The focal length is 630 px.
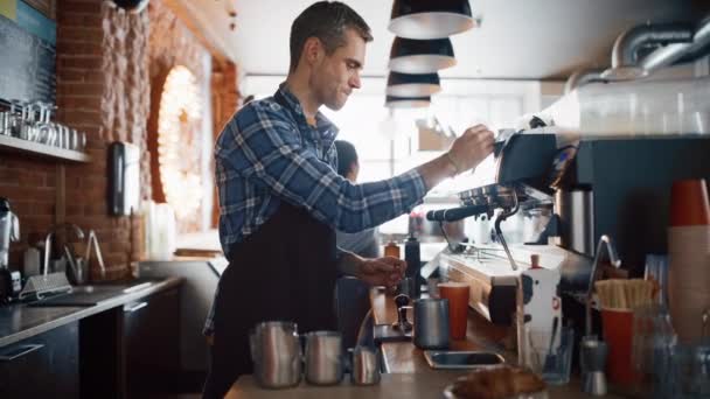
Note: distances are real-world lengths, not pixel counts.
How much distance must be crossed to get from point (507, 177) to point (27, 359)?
1.73 meters

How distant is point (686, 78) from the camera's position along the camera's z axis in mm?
1778

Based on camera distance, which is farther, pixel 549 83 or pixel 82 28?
pixel 549 83

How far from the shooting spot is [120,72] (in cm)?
391

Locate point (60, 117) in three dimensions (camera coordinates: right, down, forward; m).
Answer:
(-1.68, -0.47, 3.61)

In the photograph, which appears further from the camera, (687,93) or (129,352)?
(129,352)

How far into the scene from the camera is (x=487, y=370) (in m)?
1.04

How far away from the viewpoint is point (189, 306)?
4.43 metres

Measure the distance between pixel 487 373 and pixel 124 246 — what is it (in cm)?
338

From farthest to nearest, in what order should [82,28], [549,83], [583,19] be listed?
[549,83] → [583,19] → [82,28]

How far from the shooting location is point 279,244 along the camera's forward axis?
1.62 m

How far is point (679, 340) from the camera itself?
128 centimetres

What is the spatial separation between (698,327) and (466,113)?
321 inches

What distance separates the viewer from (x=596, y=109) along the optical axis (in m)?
1.67

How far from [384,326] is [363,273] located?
19 cm

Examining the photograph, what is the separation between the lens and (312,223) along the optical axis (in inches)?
64.7

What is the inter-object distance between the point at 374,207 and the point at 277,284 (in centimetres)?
33

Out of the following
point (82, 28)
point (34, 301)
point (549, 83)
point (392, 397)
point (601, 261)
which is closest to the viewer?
point (392, 397)

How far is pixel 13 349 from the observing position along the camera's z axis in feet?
6.89

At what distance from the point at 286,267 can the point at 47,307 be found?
5.14 feet

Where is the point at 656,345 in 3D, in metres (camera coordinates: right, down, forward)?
(0.53, 0.26, 1.11)

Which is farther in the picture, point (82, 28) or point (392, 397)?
point (82, 28)

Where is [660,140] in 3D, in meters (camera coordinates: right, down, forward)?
(0.79, -0.15, 1.63)
